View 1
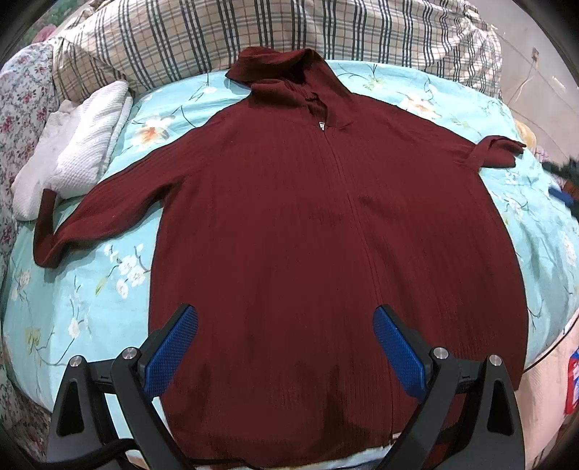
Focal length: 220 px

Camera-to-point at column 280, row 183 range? Its depth is about 260 mm.
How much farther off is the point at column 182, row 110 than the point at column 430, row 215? Depth difference is 122 mm.
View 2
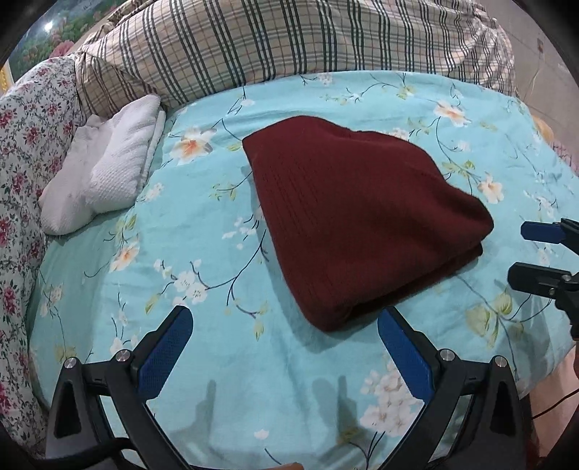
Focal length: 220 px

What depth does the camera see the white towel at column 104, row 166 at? It's about 293 mm away.
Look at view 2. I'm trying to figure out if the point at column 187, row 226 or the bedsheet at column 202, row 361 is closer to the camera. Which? The bedsheet at column 202, row 361.
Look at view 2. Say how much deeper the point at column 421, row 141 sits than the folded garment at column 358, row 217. The point at column 421, row 141 is farther by 155 mm.
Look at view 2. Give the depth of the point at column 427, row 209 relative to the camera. It's 175 mm away.
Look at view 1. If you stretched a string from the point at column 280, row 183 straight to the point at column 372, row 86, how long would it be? Somewhere around 375 mm.
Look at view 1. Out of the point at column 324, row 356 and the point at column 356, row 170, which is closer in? It looks like the point at column 324, row 356 is nearer.
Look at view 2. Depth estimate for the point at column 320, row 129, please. About 263 mm.
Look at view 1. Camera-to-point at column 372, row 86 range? Around 387 mm.
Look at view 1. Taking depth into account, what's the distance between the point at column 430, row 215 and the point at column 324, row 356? Looks like 205 mm.
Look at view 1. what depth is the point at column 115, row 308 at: About 188 mm from the camera.
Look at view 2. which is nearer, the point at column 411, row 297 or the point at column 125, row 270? Looks like the point at column 411, row 297.
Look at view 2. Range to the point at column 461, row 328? Approximately 154 mm.
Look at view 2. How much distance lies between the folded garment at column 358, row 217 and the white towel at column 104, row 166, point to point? Close to 426 mm.
